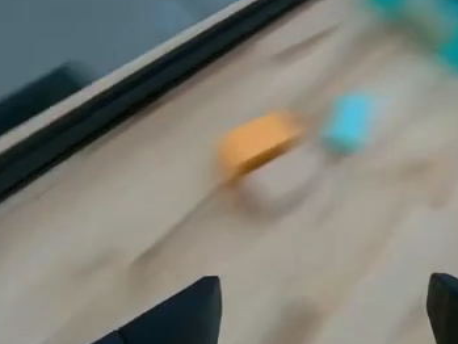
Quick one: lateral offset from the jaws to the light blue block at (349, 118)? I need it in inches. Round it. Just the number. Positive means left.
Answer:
-2
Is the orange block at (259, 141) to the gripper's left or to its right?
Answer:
left
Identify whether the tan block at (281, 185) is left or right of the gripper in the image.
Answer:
left
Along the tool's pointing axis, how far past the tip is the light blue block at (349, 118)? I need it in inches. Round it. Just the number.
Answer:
12
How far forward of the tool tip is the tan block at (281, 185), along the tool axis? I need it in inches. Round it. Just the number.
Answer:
9
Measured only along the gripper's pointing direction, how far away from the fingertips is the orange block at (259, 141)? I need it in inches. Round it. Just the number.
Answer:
9
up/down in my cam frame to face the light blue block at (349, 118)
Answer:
up
